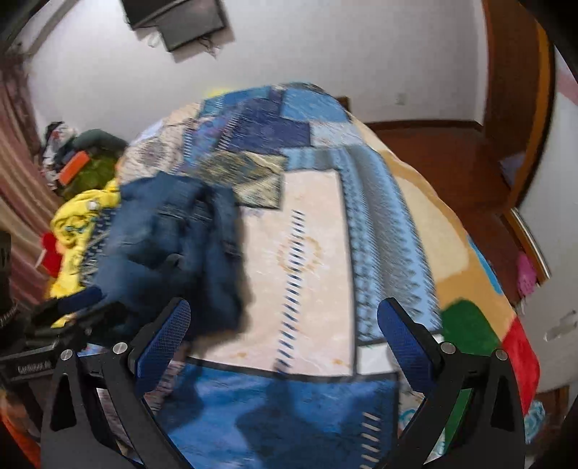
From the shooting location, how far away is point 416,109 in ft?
4.11

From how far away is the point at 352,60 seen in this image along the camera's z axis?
3.376ft

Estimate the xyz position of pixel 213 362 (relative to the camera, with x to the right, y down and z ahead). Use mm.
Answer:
(-63, 116, 181)

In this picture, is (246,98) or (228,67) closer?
(246,98)

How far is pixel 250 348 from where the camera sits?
7.43 inches

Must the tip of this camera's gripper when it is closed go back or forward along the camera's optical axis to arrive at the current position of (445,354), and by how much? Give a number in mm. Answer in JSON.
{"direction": "back", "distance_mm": 72}

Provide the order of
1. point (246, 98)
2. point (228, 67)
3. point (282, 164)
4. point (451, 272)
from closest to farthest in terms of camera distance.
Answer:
point (451, 272), point (282, 164), point (246, 98), point (228, 67)

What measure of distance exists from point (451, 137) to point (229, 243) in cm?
185.4

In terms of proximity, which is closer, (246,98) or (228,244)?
(228,244)

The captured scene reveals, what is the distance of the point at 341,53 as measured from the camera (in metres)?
1.00

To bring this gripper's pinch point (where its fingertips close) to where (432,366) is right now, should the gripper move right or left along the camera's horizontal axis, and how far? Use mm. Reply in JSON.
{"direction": "right", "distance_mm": 52}

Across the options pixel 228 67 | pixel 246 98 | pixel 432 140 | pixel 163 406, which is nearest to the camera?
pixel 163 406

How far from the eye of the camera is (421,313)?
0.17 metres

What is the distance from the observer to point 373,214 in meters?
0.26

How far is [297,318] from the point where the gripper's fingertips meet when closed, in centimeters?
8.4

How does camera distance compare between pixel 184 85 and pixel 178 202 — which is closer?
pixel 178 202

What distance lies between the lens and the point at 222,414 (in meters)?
0.14

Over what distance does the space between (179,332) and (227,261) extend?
16.0 centimetres

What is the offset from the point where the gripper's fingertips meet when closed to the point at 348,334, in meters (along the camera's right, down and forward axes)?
(0.059, 0.048, 0.051)

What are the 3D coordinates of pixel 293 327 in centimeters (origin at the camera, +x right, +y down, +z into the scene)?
(1.2, 8.2, 19.6)

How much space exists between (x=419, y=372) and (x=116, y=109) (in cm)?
197.1

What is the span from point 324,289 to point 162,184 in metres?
0.26

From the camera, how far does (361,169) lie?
33.4 centimetres

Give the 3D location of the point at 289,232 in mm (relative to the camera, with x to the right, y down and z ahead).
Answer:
(11, -9, 280)

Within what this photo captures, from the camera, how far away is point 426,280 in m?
0.18

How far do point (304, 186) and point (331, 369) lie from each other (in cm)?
26.3

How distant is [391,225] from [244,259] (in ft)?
0.60
